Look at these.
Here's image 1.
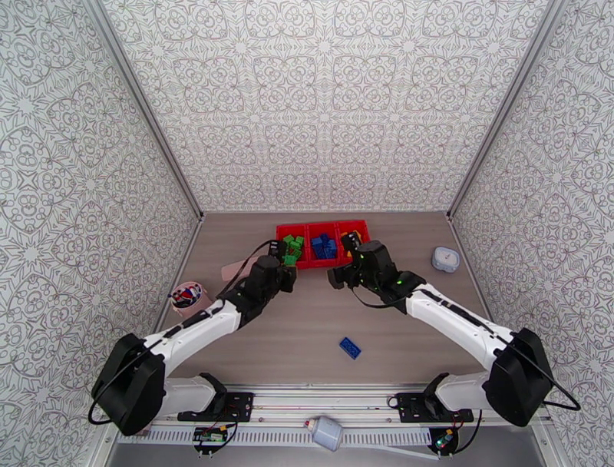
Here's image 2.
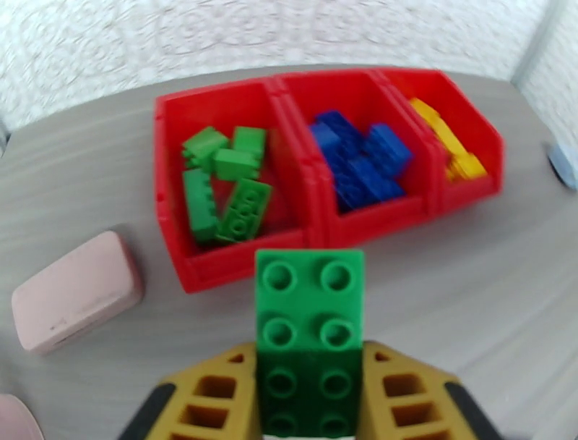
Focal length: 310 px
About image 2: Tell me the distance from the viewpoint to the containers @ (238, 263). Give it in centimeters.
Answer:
I'd estimate 22.6 cm.
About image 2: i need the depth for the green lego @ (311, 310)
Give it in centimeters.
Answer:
That's 8.3 cm.
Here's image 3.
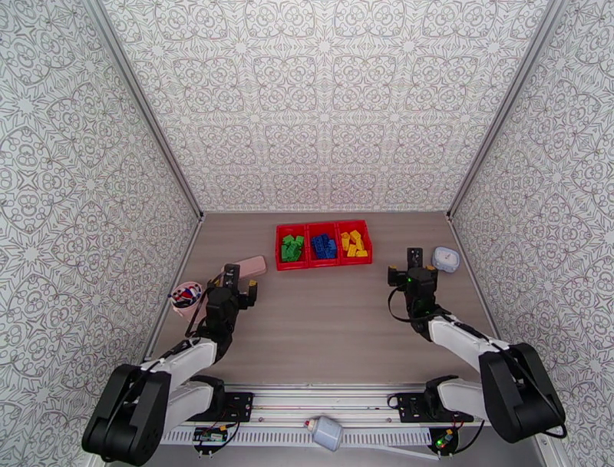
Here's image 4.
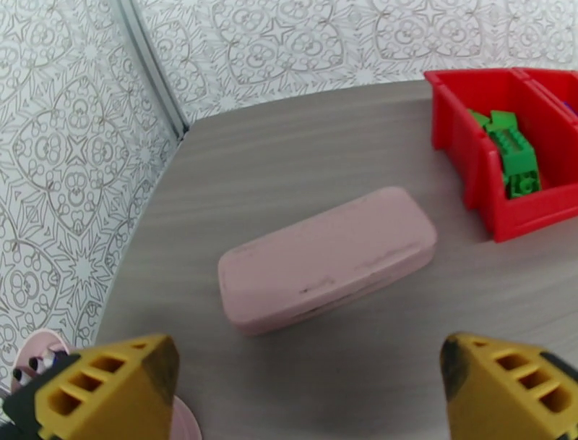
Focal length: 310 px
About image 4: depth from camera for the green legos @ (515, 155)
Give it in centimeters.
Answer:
Roughly 19.9 cm from the viewpoint.
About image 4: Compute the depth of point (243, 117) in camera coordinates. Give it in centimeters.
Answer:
The depth is 45.6 cm.
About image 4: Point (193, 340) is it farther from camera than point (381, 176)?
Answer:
No
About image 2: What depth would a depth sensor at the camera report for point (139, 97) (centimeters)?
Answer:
I'd estimate 37.0 cm.
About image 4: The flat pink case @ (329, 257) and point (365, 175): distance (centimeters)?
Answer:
Somewhere around 12.3 cm.
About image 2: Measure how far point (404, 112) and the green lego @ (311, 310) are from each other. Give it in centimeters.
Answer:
That's roughly 25.5 cm.
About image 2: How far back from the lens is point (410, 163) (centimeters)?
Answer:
That's 28.6 cm.
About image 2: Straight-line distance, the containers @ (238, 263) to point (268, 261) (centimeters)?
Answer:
14.7 cm
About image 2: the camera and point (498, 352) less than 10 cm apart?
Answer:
No
